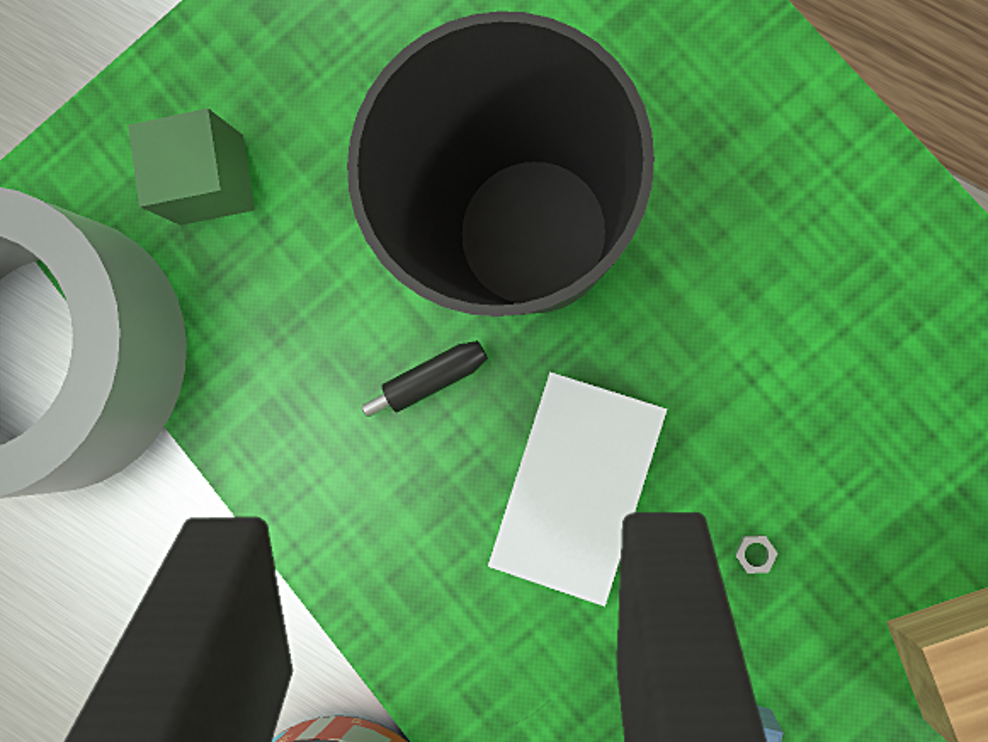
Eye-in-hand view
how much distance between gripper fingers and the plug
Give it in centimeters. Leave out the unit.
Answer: 24.0
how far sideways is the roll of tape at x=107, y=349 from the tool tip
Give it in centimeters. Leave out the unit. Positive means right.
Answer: -13.5
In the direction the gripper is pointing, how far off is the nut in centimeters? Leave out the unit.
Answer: 18.2
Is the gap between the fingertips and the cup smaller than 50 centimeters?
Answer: yes
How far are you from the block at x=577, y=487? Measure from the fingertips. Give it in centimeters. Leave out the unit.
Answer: 21.9
